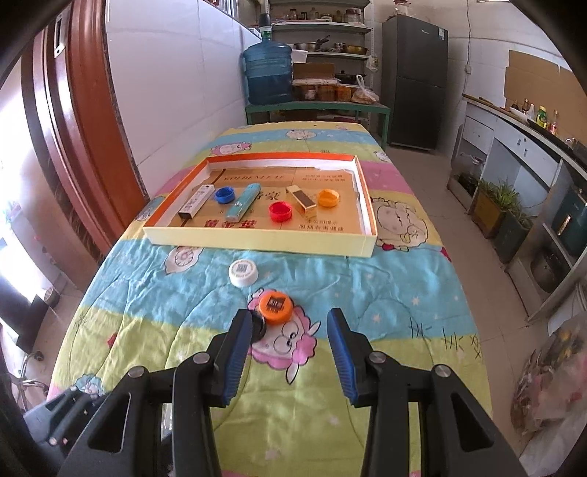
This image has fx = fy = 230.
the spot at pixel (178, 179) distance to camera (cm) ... 42.5
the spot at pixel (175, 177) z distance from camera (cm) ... 44.4
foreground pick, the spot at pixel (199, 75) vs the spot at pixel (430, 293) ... spot at pixel (430, 293)
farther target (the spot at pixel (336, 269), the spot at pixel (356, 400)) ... spot at pixel (336, 269)
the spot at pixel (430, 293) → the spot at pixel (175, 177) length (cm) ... 52.6
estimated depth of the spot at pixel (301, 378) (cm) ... 16.1
